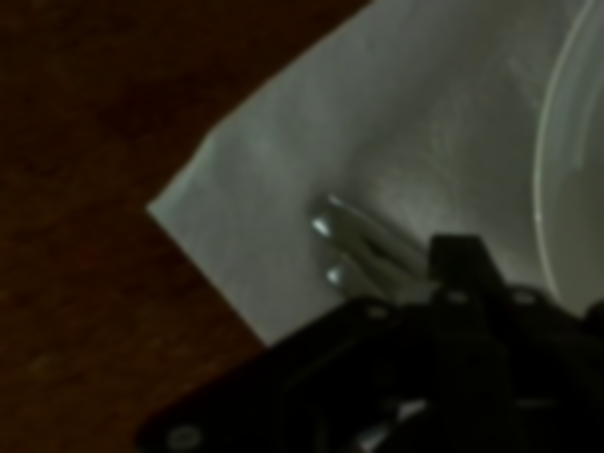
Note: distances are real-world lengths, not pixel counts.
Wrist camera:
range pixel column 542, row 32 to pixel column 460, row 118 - 50 millimeters
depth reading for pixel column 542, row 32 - 222 millimeters
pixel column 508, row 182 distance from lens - 228 millimeters
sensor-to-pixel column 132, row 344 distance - 211 millimeters
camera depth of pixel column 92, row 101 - 194 millimeters
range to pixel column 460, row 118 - 221 millimeters
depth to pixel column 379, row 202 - 217 millimeters
